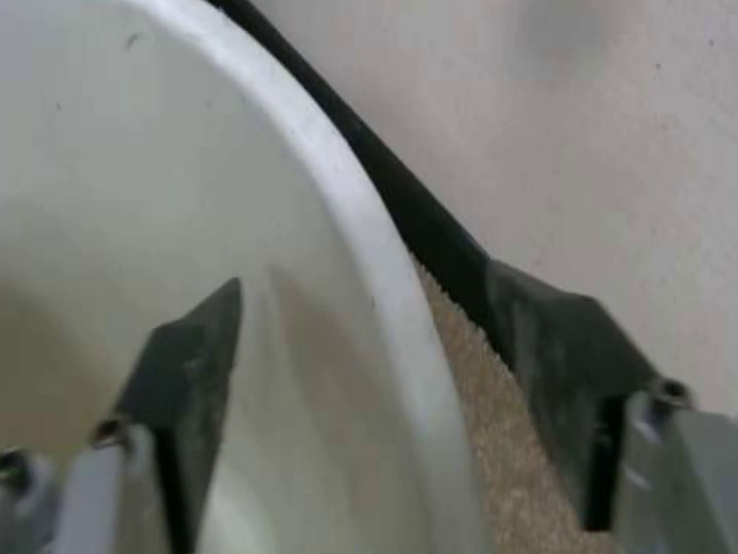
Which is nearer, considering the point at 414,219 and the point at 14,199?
the point at 14,199

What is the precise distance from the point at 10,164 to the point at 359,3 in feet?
0.892

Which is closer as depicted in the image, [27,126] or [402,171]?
[27,126]

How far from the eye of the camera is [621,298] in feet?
1.112

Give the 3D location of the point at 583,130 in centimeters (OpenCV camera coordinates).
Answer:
(12.3, -6.4, 29.9)

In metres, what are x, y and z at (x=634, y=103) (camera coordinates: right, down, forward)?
(0.138, -0.068, 0.271)

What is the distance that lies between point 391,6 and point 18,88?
0.850 feet

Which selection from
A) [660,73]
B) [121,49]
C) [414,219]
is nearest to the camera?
[121,49]

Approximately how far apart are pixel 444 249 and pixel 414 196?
1.59 inches

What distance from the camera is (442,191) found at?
0.414 metres

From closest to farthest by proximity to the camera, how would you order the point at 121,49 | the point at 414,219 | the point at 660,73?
1. the point at 121,49
2. the point at 660,73
3. the point at 414,219

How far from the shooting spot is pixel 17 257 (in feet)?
0.567

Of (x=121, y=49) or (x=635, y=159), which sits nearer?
(x=121, y=49)

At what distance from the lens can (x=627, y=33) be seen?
256 mm

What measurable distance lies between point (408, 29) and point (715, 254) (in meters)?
0.211

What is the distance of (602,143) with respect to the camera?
29.4 cm

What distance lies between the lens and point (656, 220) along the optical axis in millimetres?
295

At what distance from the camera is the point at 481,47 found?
0.318 metres

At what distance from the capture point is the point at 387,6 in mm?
354

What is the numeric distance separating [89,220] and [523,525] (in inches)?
12.10

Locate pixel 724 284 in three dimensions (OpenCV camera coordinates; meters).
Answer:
(0.192, 0.003, 0.287)

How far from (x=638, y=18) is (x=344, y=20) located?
0.704 ft

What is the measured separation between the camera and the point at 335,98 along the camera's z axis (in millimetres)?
443
